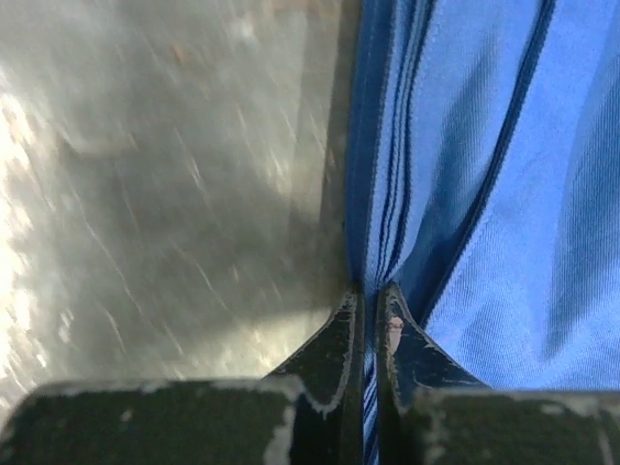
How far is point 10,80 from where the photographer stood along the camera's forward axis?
10.5cm

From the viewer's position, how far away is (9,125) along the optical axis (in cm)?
10.7

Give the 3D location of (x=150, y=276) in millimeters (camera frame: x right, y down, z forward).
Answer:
(-40, 11, 128)

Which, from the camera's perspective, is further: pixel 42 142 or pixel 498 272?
pixel 498 272

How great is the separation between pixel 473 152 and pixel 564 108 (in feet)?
0.118

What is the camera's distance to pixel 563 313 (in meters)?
0.155

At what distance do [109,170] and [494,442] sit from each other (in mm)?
108

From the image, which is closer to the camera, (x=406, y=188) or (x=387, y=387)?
(x=387, y=387)

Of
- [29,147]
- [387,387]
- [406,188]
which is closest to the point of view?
[387,387]

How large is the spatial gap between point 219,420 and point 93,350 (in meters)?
0.110

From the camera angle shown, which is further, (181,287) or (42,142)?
(181,287)

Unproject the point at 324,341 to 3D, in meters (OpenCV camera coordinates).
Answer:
(0.003, 0.022, 0.095)

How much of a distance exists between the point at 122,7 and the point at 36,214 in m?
0.049

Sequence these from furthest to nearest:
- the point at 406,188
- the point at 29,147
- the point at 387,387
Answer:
1. the point at 406,188
2. the point at 29,147
3. the point at 387,387

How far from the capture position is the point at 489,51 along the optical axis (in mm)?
125

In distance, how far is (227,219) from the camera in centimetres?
12.9

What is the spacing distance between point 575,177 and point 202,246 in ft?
0.391

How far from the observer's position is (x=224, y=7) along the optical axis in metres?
0.112

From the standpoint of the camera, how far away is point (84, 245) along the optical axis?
0.394ft

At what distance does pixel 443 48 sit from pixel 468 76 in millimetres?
11

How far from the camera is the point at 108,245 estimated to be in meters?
0.122

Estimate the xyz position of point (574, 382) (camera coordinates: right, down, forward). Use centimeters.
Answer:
(9.8, 5.6, 16.4)

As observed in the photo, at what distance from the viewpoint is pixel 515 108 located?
0.133m
